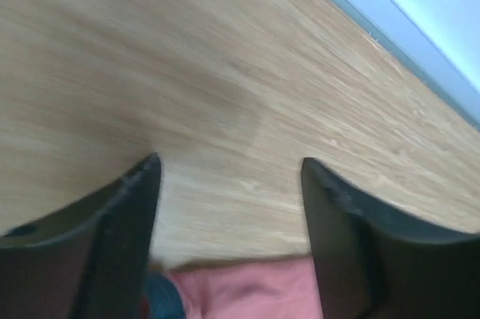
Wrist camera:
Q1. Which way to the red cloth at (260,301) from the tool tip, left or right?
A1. Right, no doubt.

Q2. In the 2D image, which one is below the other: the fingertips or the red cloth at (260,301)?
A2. In the 2D image, the red cloth at (260,301) is below the fingertips.

